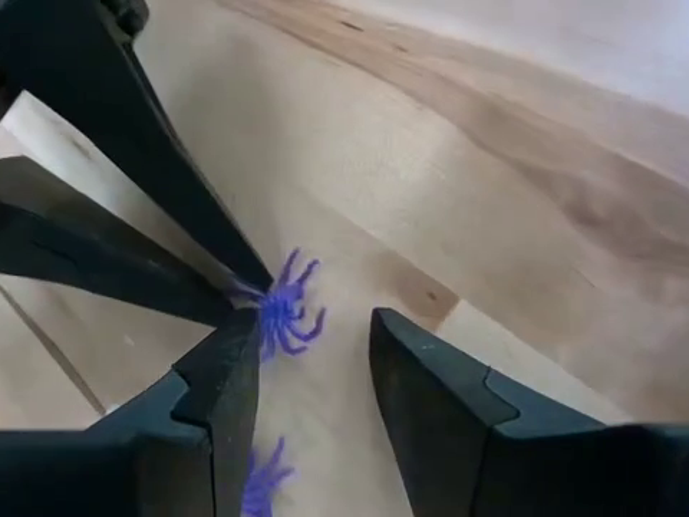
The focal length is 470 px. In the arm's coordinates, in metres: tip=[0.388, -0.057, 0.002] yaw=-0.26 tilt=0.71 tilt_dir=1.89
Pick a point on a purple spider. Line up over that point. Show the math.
Purple spider: pixel (279, 313)
Going straight down, the gripper lands at: (331, 337)
Error right in the picture ≈ -0.013 m
Error up in the picture ≈ 0.006 m
Picture right, in the arm's axes = (cos(yaw), sin(yaw)) = (cos(-0.26), sin(-0.26)) = (0.966, -0.257)
Picture up, in the arm's axes = (-sin(yaw), cos(yaw)) = (0.257, 0.966)
Move = error right · picture right + error up · picture up = -0.013 · (0.966, -0.257) + 0.006 · (0.257, 0.966) = (-0.011, 0.009) m
Target = tip + move = (0.388, -0.057) + (-0.011, 0.009) = (0.377, -0.048) m
Length of the move = √((-0.011)² + 0.009²) = 0.014 m
Lined up before moving (within 0.02 m)? 0.014 < 0.02, so yes
